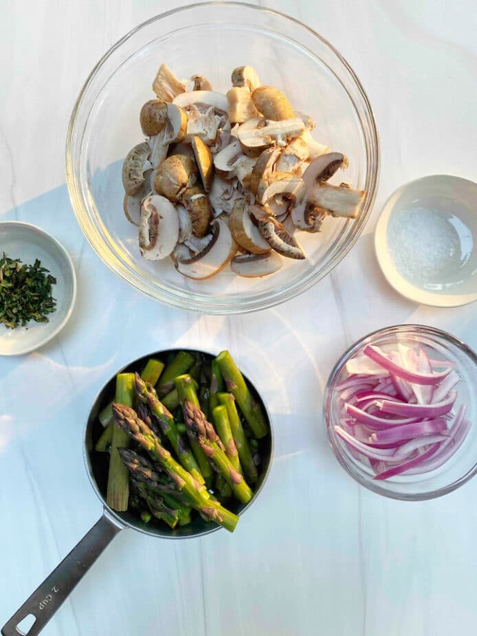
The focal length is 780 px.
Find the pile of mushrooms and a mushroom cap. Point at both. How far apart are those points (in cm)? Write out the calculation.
Pile of mushrooms: pixel (229, 177), depth ≈ 48.6 cm
Mushroom cap: pixel (157, 228), depth ≈ 48.2 cm
Offset in the image plane ≈ 5.5 cm
Depth offset = 48.6 - 48.2 = 0.4 cm
Total distance = √(offset in the image plane² + depth offset²) = √(5.5² + 0.4²) = 5.5 cm
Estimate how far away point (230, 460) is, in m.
0.502
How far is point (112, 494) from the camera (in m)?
0.505
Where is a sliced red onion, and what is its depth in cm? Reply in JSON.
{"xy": [401, 369], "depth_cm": 51.5}
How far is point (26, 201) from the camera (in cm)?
53.9
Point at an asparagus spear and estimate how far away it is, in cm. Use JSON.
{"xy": [119, 442], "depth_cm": 50.7}
